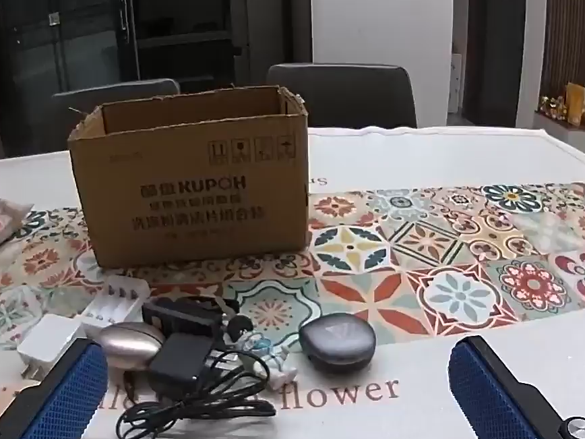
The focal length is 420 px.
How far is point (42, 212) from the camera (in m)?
0.557
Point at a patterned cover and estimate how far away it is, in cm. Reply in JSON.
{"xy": [444, 261], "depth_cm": 41.7}
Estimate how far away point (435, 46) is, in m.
1.513
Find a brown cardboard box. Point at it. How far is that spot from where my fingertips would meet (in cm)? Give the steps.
Where the fingertips would meet: pixel (279, 336), depth ≈ 12.9 cm
Brown cardboard box: pixel (204, 175), depth ≈ 38.4 cm
Forward = object depth − fingertip depth = 38.4 − 12.9 = 25.5 cm
Right of the fingertips ≈ -6.8 cm
Down from the fingertips ≈ -8.0 cm
Straight-line distance = √(forward² + right² + down²) = √(25.5² + (-6.8)² + (-8.0)²) = 27.6 cm
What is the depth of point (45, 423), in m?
0.071
